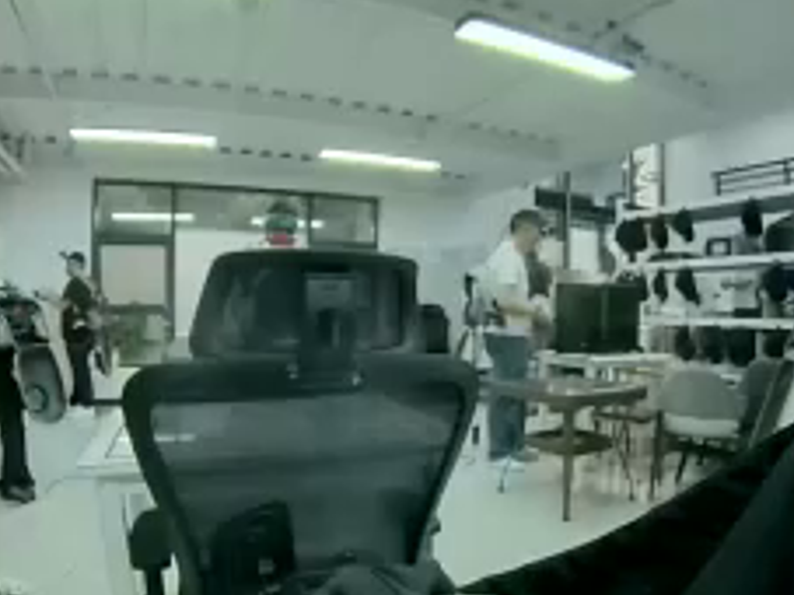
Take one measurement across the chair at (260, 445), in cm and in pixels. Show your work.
Real span: about 50.6 cm
Edges: (133, 452), (464, 436)
Span in the image = sqrt((464 - 133)^2 + (452 - 436)^2) = 331 px
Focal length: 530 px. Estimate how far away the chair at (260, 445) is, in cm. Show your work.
Depth = focal length * real span / span in the image = 530 * 50.6 / 331 = 81.0 cm
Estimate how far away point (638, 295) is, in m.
3.737
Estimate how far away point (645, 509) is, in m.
2.837
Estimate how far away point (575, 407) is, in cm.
256.3
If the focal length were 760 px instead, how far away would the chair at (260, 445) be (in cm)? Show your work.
Depth = focal length * real span / span in the image = 760 * 50.6 / 331 = 116.2 cm
